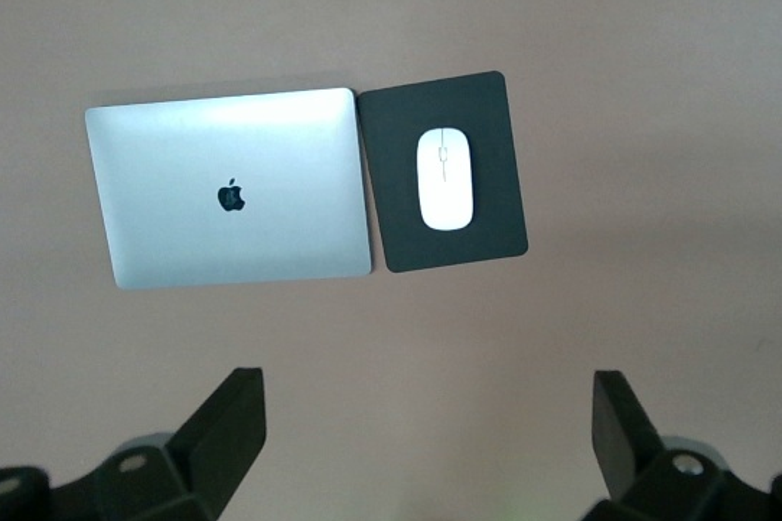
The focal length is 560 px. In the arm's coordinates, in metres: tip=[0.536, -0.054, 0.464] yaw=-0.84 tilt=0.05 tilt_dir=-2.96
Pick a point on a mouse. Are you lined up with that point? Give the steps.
Mouse: at (446, 179)
Spot straight below the gripper: (465, 191)
Offset right in the image ≈ -0.020 m
Offset up in the image ≈ 0.014 m
Image right, in the arm's axes = (cos(yaw), sin(yaw)) = (cos(-0.84), sin(-0.84)) = (0.667, -0.745)
Image up, in the arm's axes = (-sin(yaw), cos(yaw)) = (0.745, 0.667)
Move = offset right × image right + offset up × image up = -0.020 × (0.667, -0.745) + 0.014 × (0.745, 0.667) = (-0.003, 0.024) m
Target = tip + move = (0.536, -0.054) + (-0.003, 0.024) = (0.533, -0.030) m
Length of the move = √((-0.003)² + 0.024²) = 0.024 m
Lined up (within 0.02 m)? 0.024 ≥ 0.02, so no
